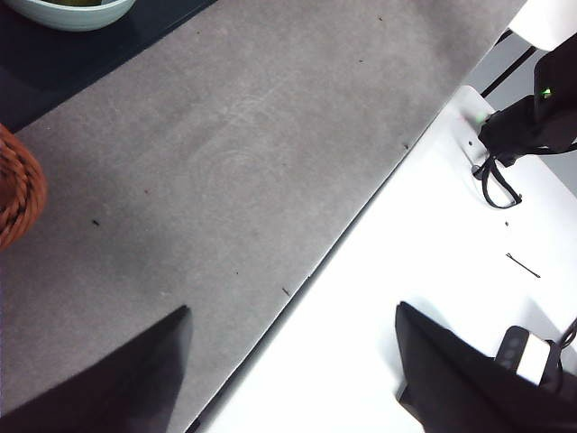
(1) With the gripper at the image centre, which of its sides is more likely to bump the woven brown basket at pixel (22,180), left or right?
Solution: Left.
(2) Panning which way, left or right, would be sensible if you want the woven brown basket at pixel (22,180) centred in the shot?
Solution: Left.
(3) If you guide a person facing the camera toward the bowl at pixel (73,18) by clock directions, with 12 straight ahead, is it closer to 3 o'clock or 9 o'clock?
Solution: 3 o'clock.
